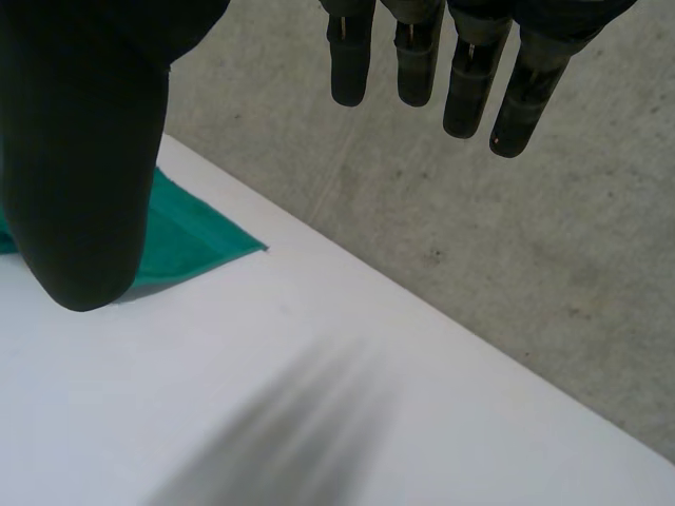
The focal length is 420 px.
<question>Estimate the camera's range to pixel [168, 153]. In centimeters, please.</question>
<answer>71.3</answer>
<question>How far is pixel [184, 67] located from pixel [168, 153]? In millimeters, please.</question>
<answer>177</answer>
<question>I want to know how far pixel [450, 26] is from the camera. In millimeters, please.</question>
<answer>569</answer>
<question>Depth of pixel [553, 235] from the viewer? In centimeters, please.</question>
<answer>56.5</answer>
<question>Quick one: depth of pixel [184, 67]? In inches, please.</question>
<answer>30.0</answer>
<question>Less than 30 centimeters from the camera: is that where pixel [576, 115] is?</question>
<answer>No.</answer>
